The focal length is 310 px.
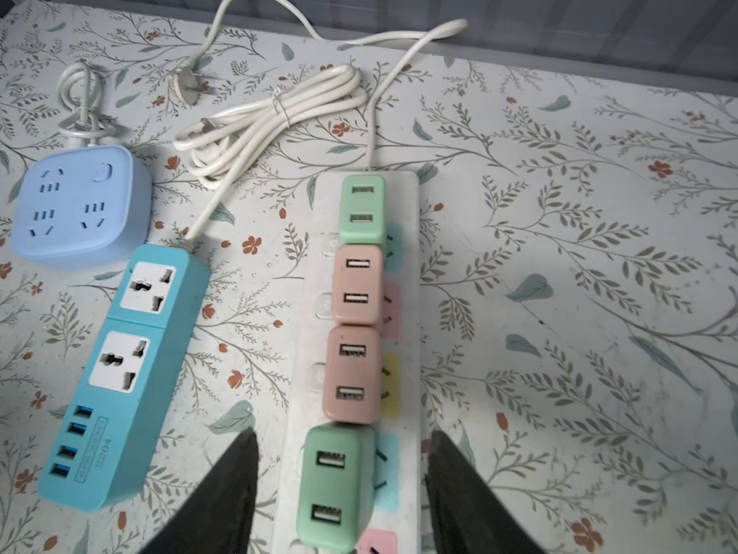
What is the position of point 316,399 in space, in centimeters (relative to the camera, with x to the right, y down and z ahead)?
(-3.2, 6.8, 18.4)

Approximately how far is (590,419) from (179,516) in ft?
0.748

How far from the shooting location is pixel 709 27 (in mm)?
284

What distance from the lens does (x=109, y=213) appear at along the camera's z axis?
234 mm

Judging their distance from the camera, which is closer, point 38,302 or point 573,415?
point 573,415

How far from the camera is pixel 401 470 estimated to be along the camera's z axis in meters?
0.172

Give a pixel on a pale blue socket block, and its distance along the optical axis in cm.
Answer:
(79,206), 23.5 cm

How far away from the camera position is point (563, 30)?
311 mm

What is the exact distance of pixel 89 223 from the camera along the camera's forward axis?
9.07 inches

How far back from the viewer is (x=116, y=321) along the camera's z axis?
204mm

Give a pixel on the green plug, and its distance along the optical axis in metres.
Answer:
(335,490), 0.130 metres

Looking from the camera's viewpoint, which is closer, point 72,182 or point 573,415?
point 573,415

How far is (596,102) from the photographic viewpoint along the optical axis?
285 mm

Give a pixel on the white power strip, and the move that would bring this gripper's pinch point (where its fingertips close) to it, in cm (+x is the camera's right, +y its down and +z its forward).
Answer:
(405, 326), offset (3.1, -2.0, 10.2)

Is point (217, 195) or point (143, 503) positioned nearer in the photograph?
point (143, 503)

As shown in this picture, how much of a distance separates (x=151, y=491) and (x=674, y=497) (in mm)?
314

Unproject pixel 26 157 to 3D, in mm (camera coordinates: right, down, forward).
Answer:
(-368, -120, 300)

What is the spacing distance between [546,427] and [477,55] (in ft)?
1.050

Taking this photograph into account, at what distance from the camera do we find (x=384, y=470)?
0.172 metres

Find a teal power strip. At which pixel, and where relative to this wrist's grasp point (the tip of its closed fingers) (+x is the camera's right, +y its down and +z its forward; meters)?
(132,374), offset (-0.149, 0.013, 0.101)

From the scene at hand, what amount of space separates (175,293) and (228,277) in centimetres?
4.3
